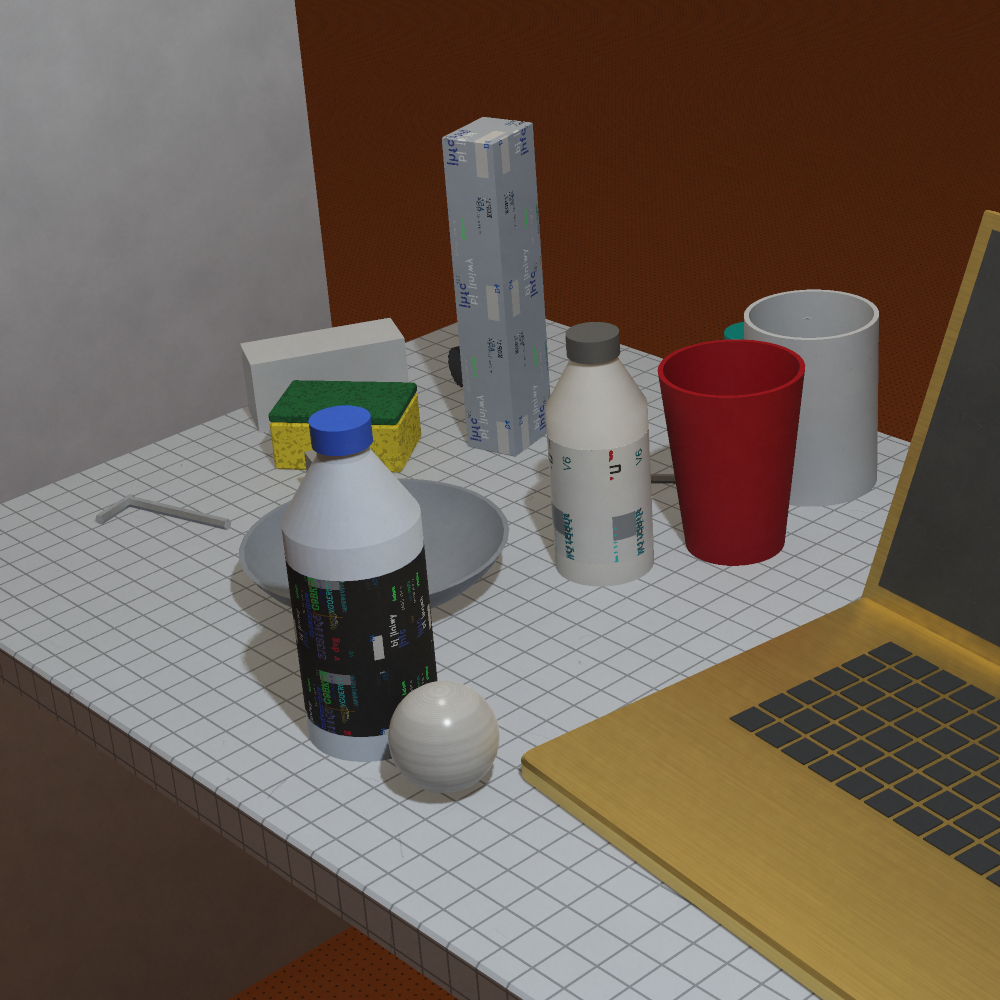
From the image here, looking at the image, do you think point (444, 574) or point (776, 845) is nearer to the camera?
point (776, 845)

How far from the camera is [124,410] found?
5.562 ft

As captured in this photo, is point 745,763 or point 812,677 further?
point 812,677

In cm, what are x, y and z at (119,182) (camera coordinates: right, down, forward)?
(-29.7, -24.7, 162.9)

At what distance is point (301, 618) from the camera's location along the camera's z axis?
3.389 feet

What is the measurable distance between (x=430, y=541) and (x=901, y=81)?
354.7 cm

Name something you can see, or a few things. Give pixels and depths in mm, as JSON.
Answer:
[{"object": "block", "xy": [321, 361], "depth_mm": 1414}, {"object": "mug", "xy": [828, 388], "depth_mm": 1234}]

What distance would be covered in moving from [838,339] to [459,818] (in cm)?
39.3

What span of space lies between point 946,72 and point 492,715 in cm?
384.5

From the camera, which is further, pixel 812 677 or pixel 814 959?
pixel 812 677

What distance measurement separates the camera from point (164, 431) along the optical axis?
5.671 ft

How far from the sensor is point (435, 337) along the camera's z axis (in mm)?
1555

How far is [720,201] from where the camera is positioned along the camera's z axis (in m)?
3.920

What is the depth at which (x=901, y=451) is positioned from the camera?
1.328 m

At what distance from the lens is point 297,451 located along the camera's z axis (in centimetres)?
135.8

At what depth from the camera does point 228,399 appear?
5.787ft

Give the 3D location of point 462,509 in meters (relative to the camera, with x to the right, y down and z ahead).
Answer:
(-0.022, 0.006, 1.247)

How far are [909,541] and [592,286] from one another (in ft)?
8.145
